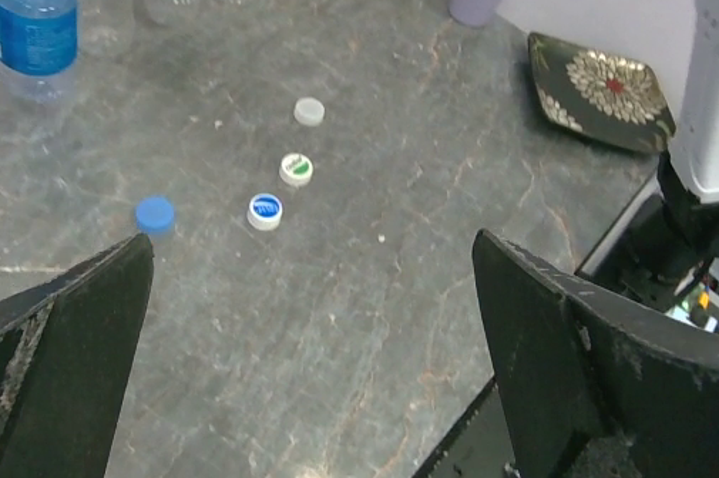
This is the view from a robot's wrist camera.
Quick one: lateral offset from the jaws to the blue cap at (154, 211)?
Left: 13.9 centimeters
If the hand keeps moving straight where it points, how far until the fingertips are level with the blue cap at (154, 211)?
20.1 centimeters
